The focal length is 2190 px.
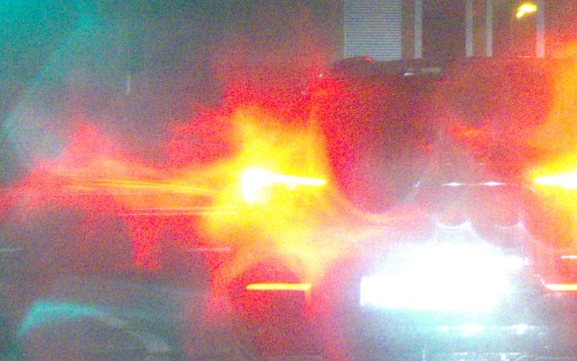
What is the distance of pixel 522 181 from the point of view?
825cm

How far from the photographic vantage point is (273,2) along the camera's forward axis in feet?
101

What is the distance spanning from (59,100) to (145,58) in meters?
3.03

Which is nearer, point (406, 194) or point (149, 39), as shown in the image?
point (406, 194)

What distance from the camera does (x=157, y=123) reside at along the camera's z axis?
28202mm

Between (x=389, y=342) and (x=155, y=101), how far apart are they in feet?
66.1

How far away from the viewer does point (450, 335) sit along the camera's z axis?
8273mm

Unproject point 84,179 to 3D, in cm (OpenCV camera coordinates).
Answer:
(-260, -1, 2829)

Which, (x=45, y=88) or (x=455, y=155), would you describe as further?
(x=45, y=88)

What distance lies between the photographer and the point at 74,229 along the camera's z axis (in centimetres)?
3159

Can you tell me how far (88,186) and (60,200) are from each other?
712 mm

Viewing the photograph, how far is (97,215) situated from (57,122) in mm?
1296

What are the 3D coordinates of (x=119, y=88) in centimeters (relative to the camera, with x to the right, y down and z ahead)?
(-239, -129, 3120)

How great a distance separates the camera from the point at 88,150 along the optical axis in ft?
93.2

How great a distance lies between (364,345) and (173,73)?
23.2 metres

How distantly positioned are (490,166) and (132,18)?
23.1 metres

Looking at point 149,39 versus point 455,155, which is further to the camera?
point 149,39

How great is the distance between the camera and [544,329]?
27.0 feet

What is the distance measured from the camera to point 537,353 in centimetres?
824

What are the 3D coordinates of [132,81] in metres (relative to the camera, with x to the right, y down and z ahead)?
(-2.20, -1.39, 31.19)

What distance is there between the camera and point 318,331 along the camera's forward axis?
330 inches
